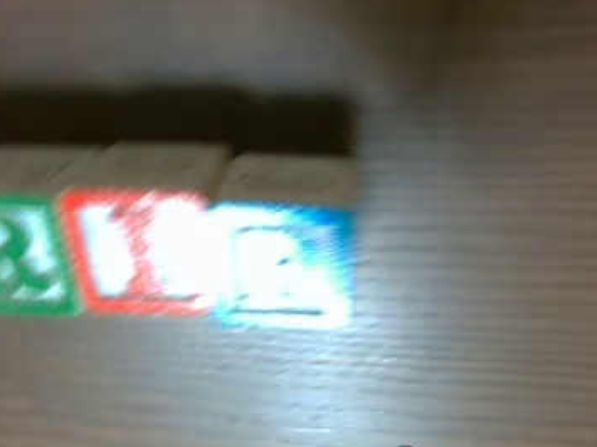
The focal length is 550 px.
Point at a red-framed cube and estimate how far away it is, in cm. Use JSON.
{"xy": [140, 232], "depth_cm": 11.3}
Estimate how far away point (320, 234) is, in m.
0.111
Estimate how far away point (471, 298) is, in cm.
15.3
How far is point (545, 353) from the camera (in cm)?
16.3
